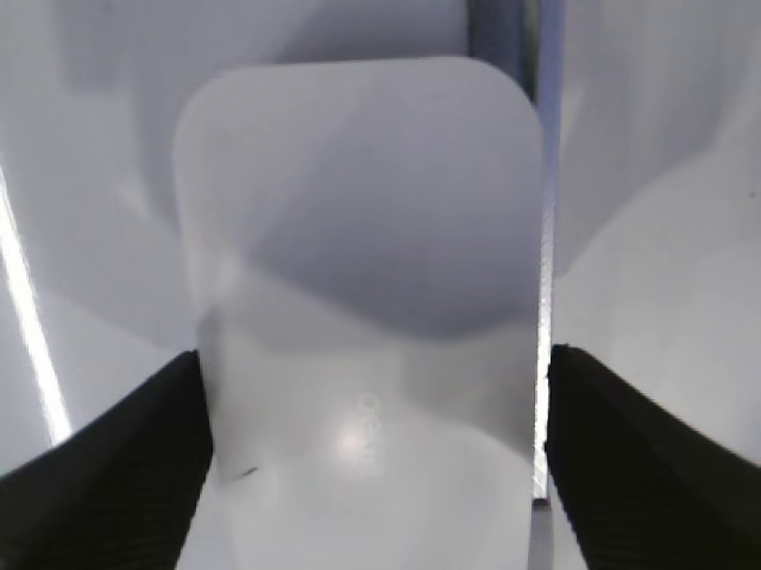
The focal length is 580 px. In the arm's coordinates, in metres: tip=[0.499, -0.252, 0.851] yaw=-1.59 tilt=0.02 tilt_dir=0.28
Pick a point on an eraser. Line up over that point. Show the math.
Eraser: pixel (363, 273)
Going straight down, the gripper lands at: (377, 385)
Error right in the image ≈ -0.003 m
Error up in the image ≈ 0.028 m
Image right, in the arm's axes = (cos(yaw), sin(yaw)) = (cos(-1.59), sin(-1.59)) = (-0.019, -1.000)
Image up, in the arm's axes = (-sin(yaw), cos(yaw)) = (1.000, -0.019)
Move = error right * image right + error up * image up = -0.003 * (-0.019, -1.000) + 0.028 * (1.000, -0.019) = (0.028, 0.002) m
Target = tip + move = (0.499, -0.252) + (0.028, 0.002) = (0.527, -0.250) m
Distance to move = sqrt(0.028^2 + 0.002^2) = 0.028 m
Lined up to begin with (within 0.02 m)? 0.028 >= 0.02, so no
